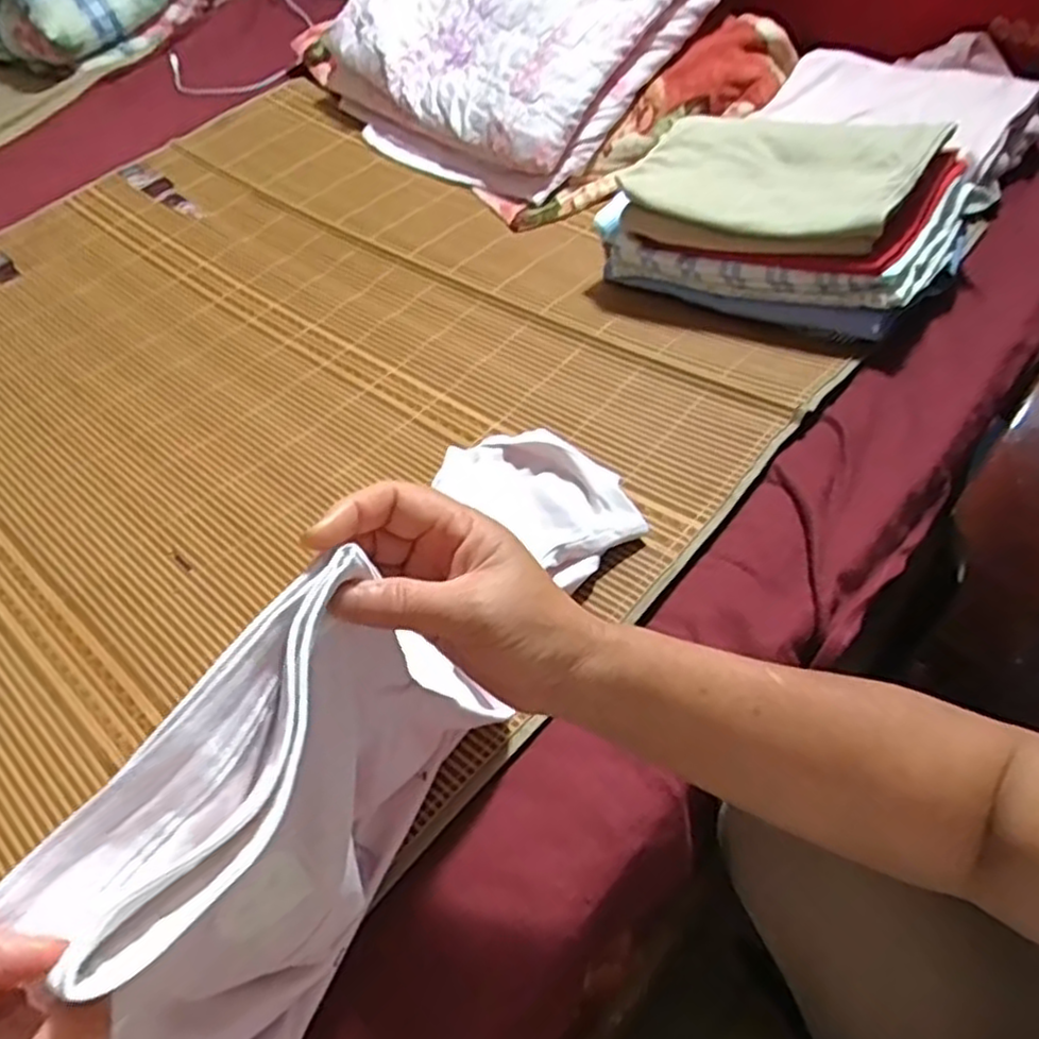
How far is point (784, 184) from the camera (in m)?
0.70
